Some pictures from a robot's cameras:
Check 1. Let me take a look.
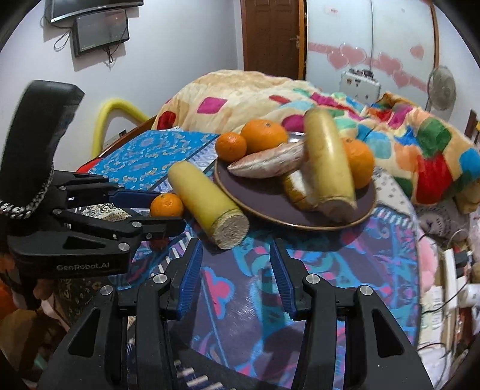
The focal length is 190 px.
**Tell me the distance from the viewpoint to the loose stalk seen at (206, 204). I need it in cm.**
15.1

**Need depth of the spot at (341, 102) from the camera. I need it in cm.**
71.2

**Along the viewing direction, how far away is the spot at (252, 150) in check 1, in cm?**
22.0

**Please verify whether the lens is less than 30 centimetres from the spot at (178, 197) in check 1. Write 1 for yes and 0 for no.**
1

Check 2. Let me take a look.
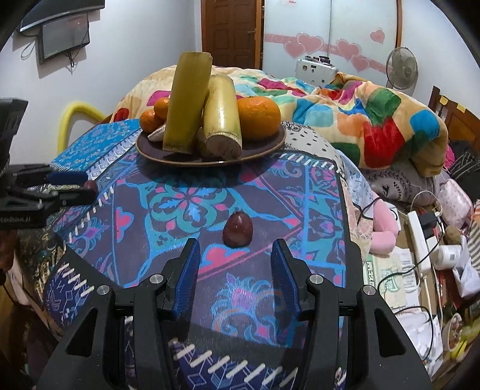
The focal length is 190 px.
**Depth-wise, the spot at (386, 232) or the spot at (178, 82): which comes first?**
spot at (178, 82)

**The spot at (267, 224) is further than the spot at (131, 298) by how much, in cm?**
7.6

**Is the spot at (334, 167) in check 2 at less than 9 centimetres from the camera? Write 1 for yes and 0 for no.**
0

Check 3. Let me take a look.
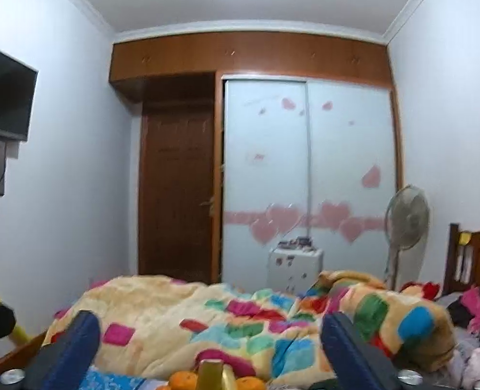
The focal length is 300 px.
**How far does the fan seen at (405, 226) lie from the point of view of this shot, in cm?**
173.1

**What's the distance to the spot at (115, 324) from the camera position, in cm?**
79.3

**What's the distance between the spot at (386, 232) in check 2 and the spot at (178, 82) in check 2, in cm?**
44.7

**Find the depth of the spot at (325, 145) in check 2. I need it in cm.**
22.9

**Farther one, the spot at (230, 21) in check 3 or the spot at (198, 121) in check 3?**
spot at (198, 121) in check 3

